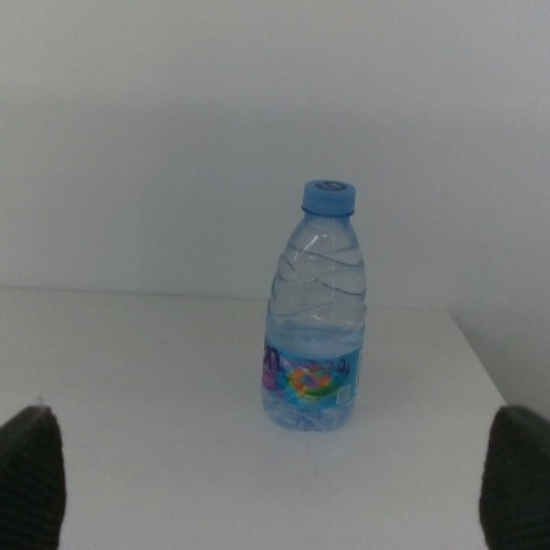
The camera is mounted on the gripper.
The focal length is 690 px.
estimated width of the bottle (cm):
6.3
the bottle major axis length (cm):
16.6
